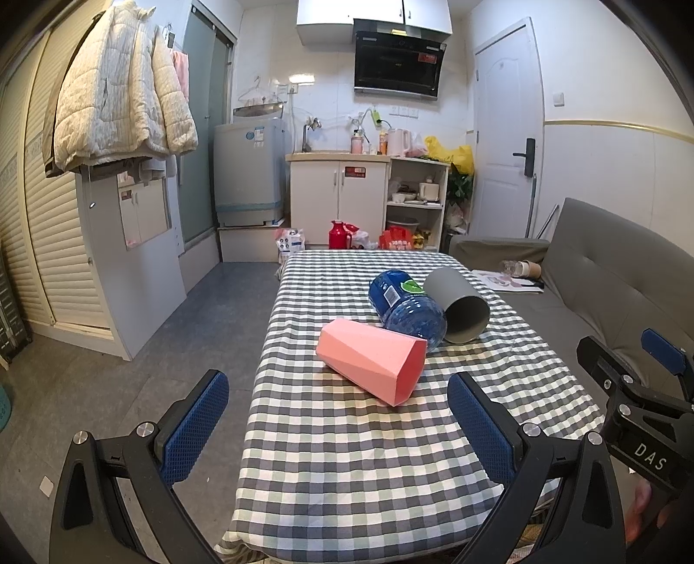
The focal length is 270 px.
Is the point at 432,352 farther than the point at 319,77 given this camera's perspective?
No

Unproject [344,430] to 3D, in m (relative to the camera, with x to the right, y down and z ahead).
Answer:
(0.006, 0.115, 0.211)

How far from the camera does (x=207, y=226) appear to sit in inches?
70.19

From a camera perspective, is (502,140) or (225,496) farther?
(502,140)

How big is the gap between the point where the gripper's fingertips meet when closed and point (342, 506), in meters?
0.116

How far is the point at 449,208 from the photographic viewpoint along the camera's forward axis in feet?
6.887

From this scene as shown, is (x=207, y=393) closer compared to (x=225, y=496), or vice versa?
(x=207, y=393)

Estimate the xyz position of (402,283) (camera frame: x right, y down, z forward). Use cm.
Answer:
(8.1, -1.6, 32.3)

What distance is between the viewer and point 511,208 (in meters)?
1.455

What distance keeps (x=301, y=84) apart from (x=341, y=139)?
25.86 inches

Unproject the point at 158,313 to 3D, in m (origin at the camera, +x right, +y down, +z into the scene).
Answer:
(-0.932, 0.085, 1.171)

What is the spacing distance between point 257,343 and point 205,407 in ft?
3.568

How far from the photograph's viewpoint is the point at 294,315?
0.371 meters

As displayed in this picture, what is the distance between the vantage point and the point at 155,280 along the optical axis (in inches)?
44.80

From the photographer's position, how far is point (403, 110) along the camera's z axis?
1866mm

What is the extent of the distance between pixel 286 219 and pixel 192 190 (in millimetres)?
770

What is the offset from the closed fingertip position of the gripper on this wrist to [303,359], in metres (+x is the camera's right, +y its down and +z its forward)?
(-0.037, 0.035, 0.162)

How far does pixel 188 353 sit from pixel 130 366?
0.973 feet

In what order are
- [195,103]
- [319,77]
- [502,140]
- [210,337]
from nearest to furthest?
[210,337] → [195,103] → [502,140] → [319,77]

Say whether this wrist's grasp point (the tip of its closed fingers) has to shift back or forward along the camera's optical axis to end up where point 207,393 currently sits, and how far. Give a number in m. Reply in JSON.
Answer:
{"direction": "back", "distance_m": 0.044}

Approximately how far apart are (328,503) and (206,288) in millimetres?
1678

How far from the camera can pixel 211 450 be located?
63.4 cm

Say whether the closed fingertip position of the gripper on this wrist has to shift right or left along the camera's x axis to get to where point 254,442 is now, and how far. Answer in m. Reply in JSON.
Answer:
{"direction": "left", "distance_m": 0.069}

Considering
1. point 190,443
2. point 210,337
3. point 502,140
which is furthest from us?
point 502,140

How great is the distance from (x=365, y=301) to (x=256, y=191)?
1660 millimetres

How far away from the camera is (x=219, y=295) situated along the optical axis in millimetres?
1505

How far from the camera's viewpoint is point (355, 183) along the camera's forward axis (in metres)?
1.815
